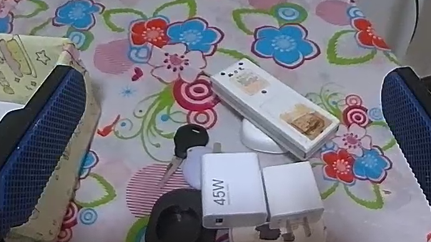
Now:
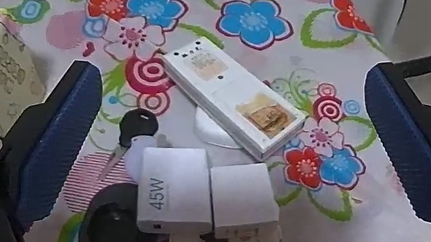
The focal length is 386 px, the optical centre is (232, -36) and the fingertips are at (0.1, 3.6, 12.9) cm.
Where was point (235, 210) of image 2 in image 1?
[286, 203]
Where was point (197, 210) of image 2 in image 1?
[255, 204]
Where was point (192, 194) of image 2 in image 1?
[248, 191]
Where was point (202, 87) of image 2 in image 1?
[249, 100]
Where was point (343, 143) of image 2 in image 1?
[371, 144]
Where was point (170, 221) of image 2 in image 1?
[232, 214]
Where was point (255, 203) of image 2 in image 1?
[302, 195]
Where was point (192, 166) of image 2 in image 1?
[246, 168]
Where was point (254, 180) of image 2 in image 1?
[300, 177]
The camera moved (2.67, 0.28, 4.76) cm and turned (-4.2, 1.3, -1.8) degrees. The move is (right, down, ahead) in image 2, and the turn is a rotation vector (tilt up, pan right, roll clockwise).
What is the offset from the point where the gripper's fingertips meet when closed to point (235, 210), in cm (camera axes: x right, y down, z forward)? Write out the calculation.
In image 1: (286, 203)
Lens distortion: too large to triangulate
Estimated depth ≈ 20.2 cm
Right of the camera ≈ 0.2 cm
Down from the camera ≈ 15.2 cm
Offset = (right, down, depth) - fingertips = (0.2, 15.2, 20.2) - (0.1, 3.6, 12.9) = (0.1, 11.6, 7.3) cm
Between the fingers? no
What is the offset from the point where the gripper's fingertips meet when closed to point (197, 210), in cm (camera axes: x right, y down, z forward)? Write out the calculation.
In image 1: (255, 204)
Lens distortion: noticeable, but triangulation still works here
Without the rotation = (255, 204) rotated by (4.2, -1.3, 1.8) degrees = (239, 167)
Parallax in y = 167 - 210 = -43 px
Pixels from centre = 167 - (-36) = 203 px
Depth = (focal length · move down - pixels from centre · move ahead) / parallax = (386 · 0.28 - 203 · 4.76) / (-43) = (108.08 - 966.28) / (-43) = -858.2 / (-43) = 20.0 cm
Right of the camera ≈ -2.1 cm
Down from the camera ≈ 15.1 cm
Offset = (right, down, depth) - fingertips = (-2.1, 15.1, 20.0) - (0.1, 3.6, 12.9) = (-2.2, 11.5, 7.1) cm
Between the fingers? no
